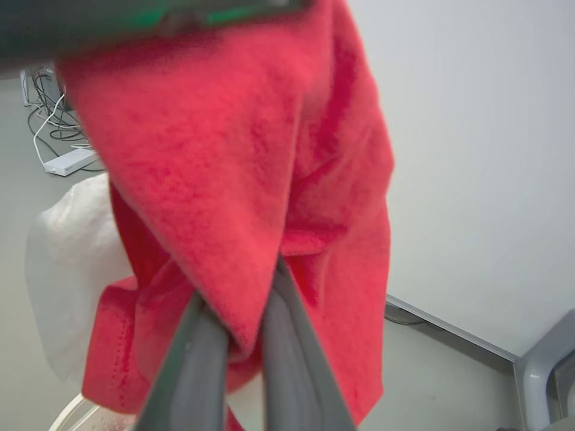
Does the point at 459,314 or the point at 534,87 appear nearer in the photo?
the point at 534,87

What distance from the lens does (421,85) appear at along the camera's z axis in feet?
1.643

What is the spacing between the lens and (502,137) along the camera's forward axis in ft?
1.591

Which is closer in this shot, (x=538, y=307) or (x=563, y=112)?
(x=563, y=112)

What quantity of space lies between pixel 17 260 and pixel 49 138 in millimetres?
788

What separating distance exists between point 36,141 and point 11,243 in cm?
71.4

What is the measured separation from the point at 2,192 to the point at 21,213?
0.555 ft

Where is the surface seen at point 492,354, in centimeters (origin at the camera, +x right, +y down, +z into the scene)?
(46.8, 32.1, 72.2)

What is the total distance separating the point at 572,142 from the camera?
451 mm

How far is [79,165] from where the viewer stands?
3.442ft

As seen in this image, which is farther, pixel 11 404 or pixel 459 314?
pixel 459 314

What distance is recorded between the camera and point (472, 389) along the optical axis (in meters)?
0.641

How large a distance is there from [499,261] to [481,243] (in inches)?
1.72

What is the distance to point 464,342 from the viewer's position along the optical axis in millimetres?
739

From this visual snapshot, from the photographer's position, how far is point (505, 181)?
20.03 inches

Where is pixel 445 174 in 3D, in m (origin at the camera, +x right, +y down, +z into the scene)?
(0.271, -0.071, 0.544)

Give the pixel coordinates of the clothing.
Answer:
(238, 149)

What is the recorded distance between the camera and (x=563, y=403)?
57.6cm
